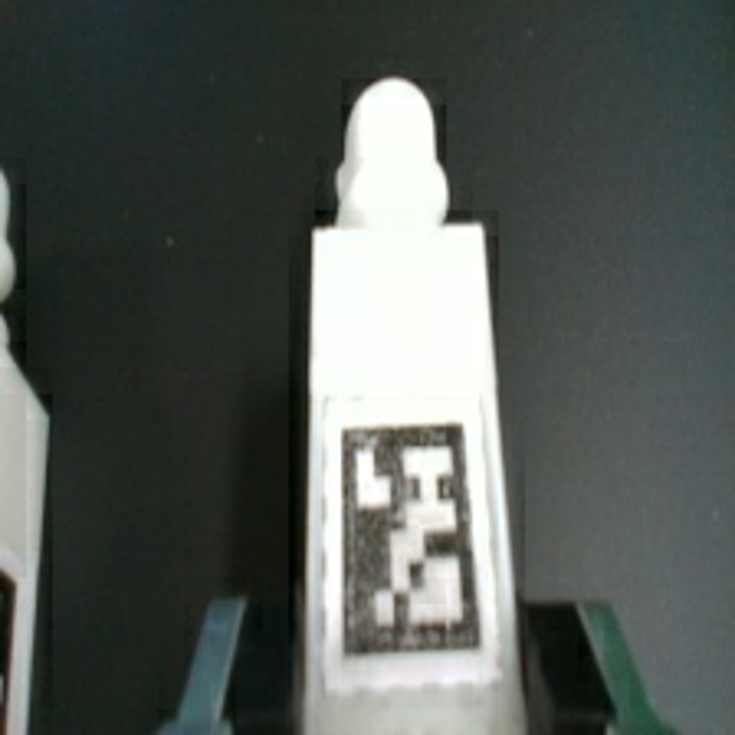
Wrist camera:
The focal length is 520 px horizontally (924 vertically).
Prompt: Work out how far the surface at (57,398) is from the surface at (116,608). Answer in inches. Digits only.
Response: 1.2

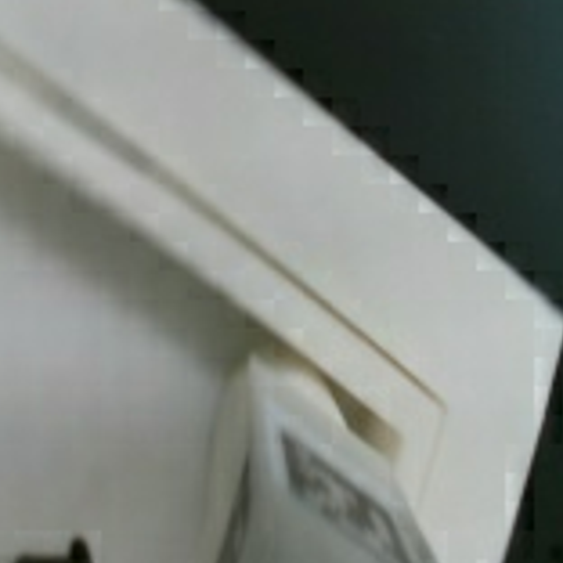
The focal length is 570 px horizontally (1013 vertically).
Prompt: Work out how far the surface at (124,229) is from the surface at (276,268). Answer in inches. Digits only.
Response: 1.8

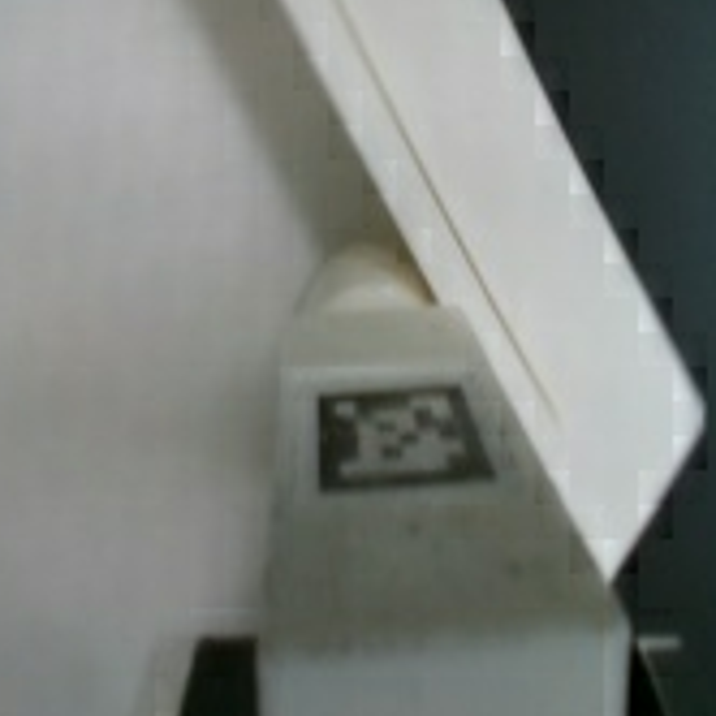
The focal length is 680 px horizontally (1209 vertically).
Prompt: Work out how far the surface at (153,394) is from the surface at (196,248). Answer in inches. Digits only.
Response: 0.8

